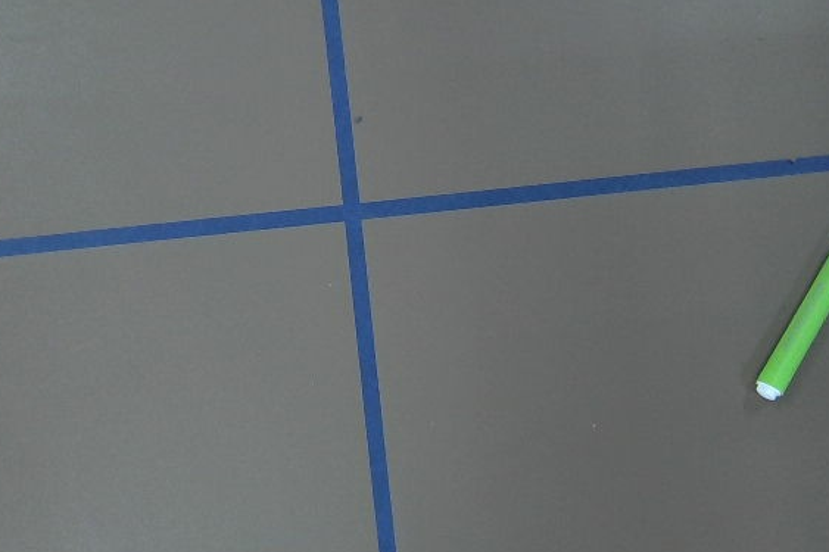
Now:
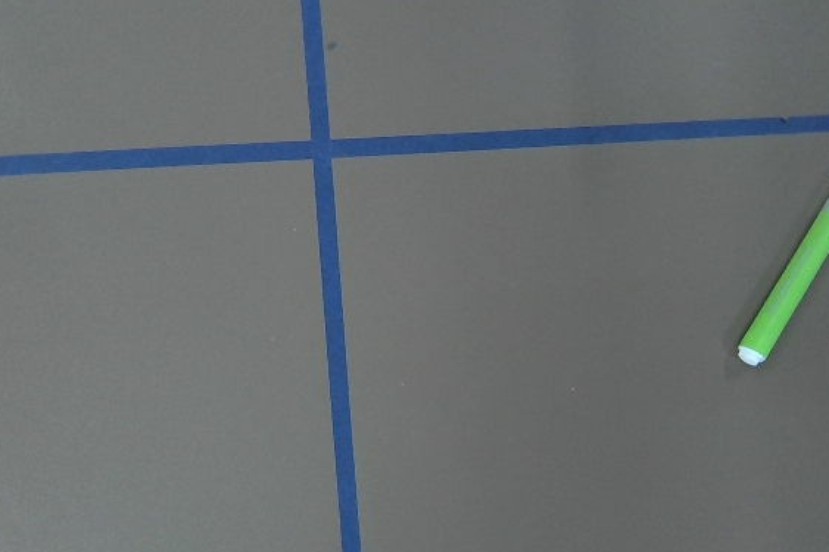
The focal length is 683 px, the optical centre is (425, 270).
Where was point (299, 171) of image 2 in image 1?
[332, 233]
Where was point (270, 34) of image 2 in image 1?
[304, 112]
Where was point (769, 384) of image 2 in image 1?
[787, 417]
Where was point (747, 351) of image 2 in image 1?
[765, 386]
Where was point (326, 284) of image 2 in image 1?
[360, 334]
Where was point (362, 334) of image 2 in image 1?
[394, 378]
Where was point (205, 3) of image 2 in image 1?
[247, 89]
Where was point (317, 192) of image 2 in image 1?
[349, 250]
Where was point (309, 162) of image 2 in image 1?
[342, 224]
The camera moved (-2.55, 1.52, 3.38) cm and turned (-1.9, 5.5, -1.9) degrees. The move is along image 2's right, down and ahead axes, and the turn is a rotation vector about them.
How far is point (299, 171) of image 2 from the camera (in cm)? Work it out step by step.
In image 1: (332, 233)
Lens distortion: small
With the camera's turn undone = (332, 233) rotated by (1.9, -5.5, 1.9) degrees = (266, 205)
Shift in y = 205 - 171 = 34 px
Pixels from centre = 205 - 270 = -65 px
Depth = (focal length * move down - pixels from centre * move ahead) / shift = (683 * 1.52 - (-65) * 3.38) / 34 = (1038.16 - (-219.7)) / 34 = 1257.86 / 34 = 37.0 cm
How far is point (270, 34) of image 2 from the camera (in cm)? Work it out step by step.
In image 1: (304, 112)
Lens distortion: small
With the camera's turn undone = (304, 112) rotated by (1.9, -5.5, 1.9) degrees = (240, 79)
Shift in y = 79 - 34 = 45 px
Pixels from centre = 79 - 270 = -191 px
Depth = (focal length * move down - pixels from centre * move ahead) / shift = (683 * 1.52 - (-191) * 3.38) / 45 = (1038.16 - (-645.58)) / 45 = 1683.74 / 45 = 37.4 cm
